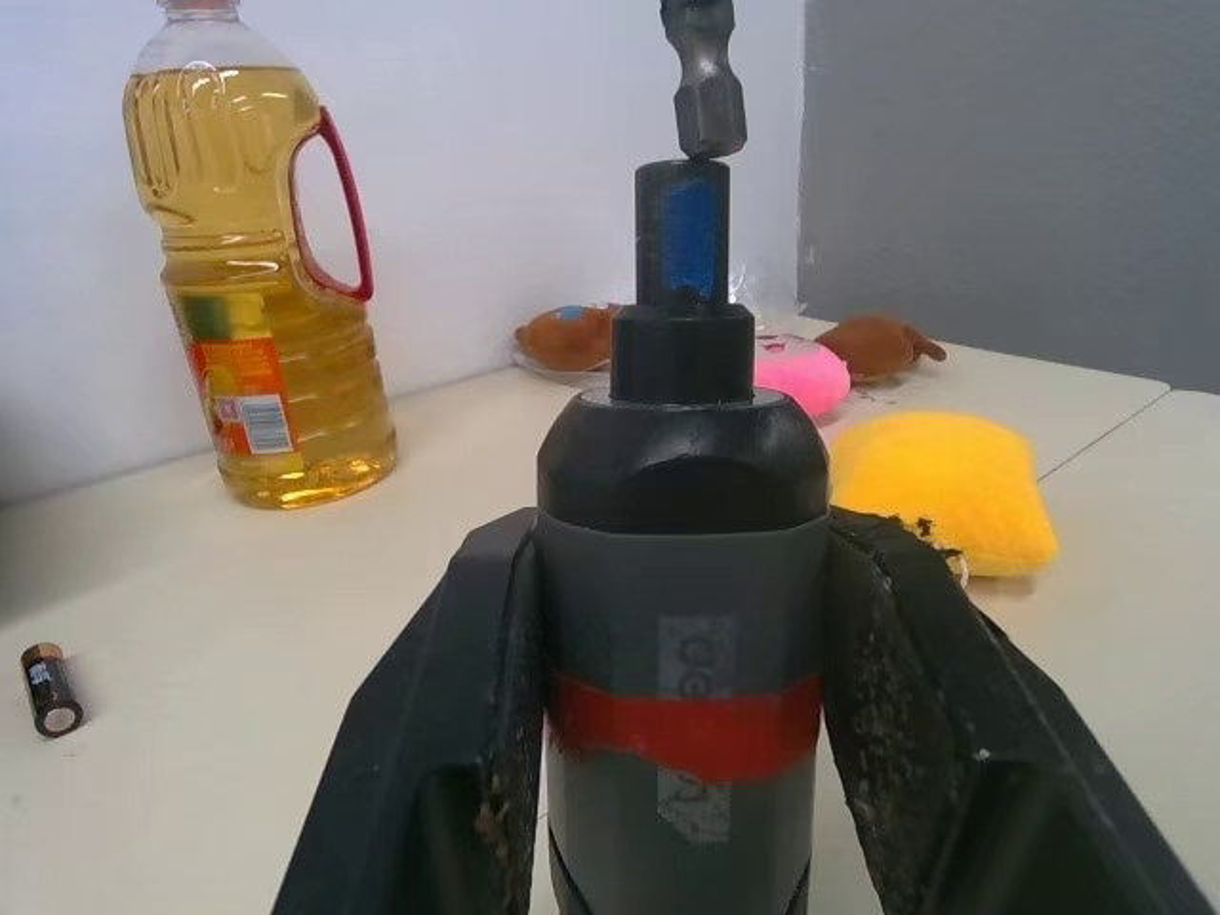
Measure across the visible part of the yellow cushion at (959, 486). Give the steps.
Real size ≈ 9.7 cm
Edge pixels: (849, 429), (1054, 535)
Size in pixels = √((1054 − 849)² + (535 − 429)²) = 231 px
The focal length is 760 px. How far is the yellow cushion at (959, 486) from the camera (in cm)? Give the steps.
Depth = focal length × real size / size in pixels = 760 × 9.7 / 231 = 31.9 cm
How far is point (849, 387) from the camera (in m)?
0.47
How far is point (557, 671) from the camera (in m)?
0.09
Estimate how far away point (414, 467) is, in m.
0.44
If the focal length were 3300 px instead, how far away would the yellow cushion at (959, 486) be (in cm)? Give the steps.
Depth = focal length × real size / size in pixels = 3300 × 9.7 / 231 = 138.6 cm
